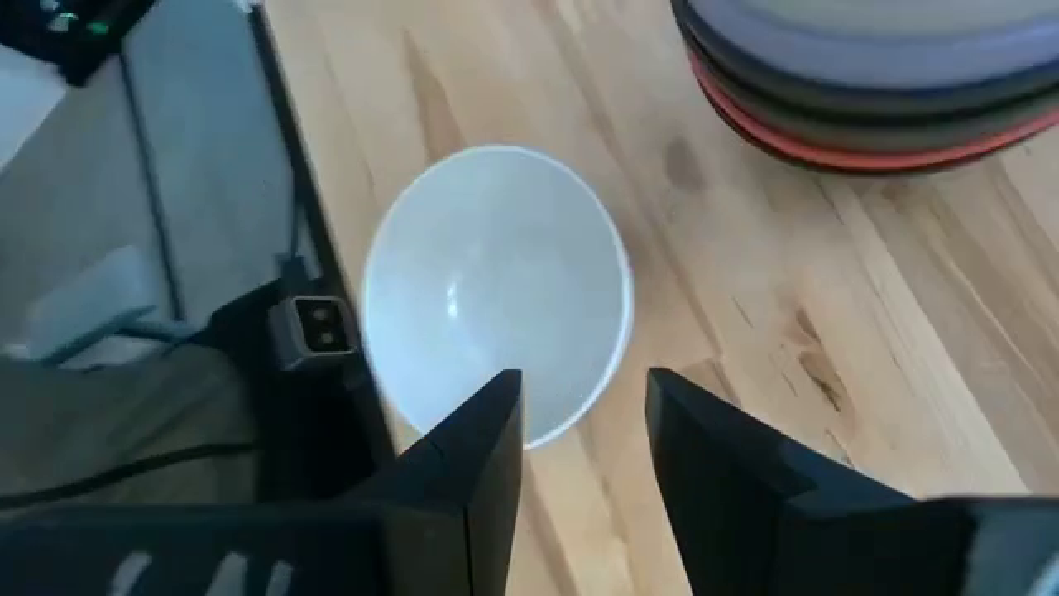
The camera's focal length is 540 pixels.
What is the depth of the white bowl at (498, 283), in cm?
28.7
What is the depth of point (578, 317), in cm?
29.0
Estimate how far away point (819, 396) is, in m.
0.257
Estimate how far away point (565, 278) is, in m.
0.295
